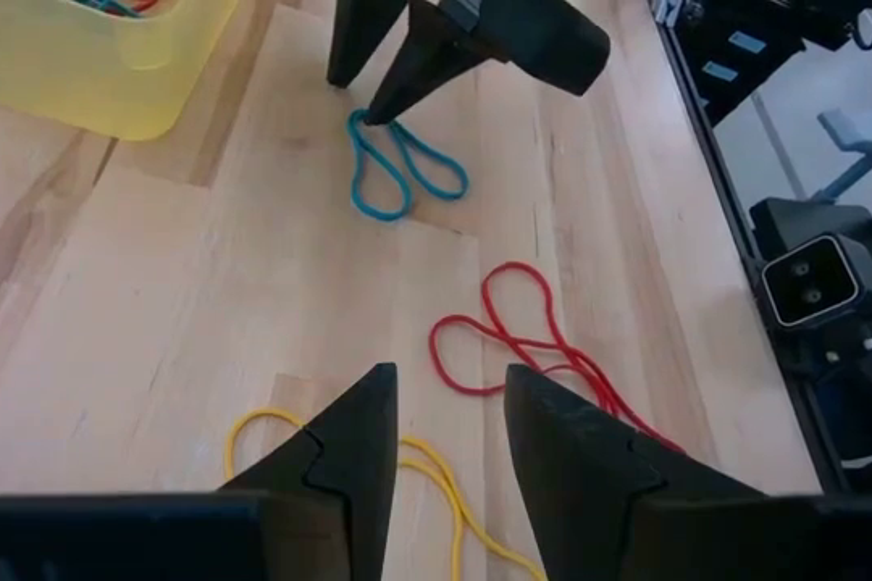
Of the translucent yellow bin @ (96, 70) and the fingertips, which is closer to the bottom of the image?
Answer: The fingertips.
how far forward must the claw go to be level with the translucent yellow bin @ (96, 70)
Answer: 114 mm.
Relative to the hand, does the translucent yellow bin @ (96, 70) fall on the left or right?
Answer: Left.
